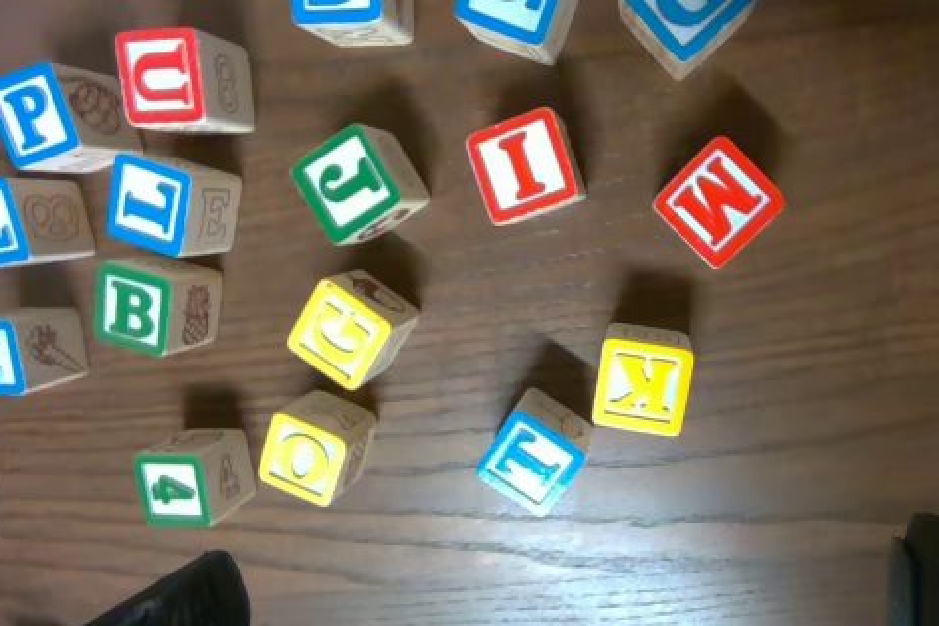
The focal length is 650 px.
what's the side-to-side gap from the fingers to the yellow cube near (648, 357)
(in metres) right by 0.031
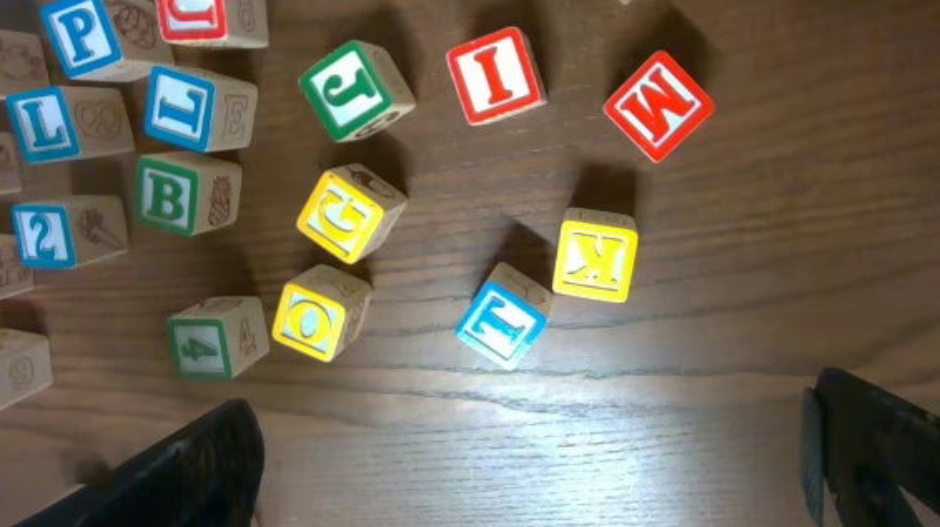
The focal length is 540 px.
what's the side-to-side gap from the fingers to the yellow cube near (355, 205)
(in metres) left by 0.068
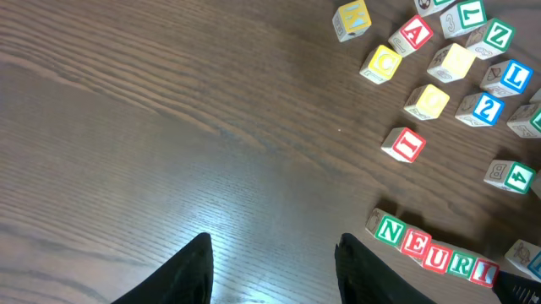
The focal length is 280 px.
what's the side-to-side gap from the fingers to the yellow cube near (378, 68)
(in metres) right by 0.118
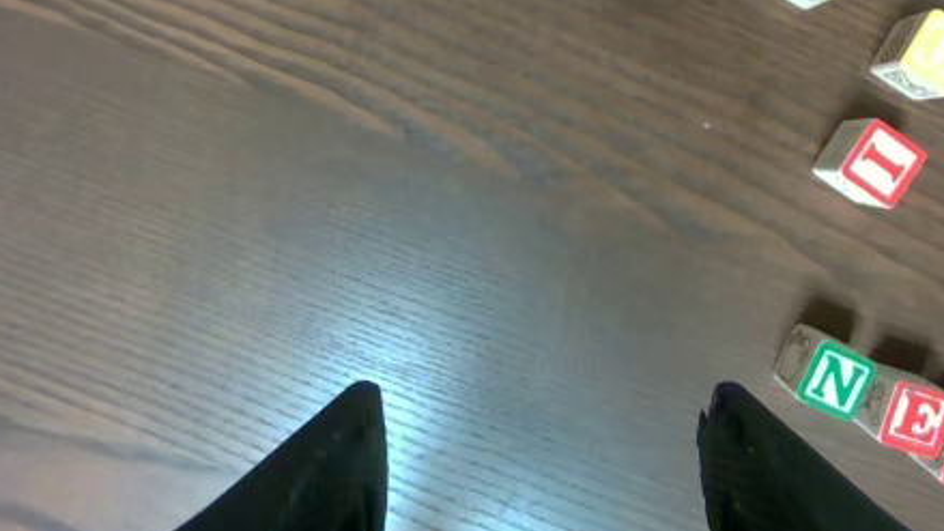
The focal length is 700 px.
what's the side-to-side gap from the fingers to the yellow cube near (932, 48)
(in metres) right by 0.175
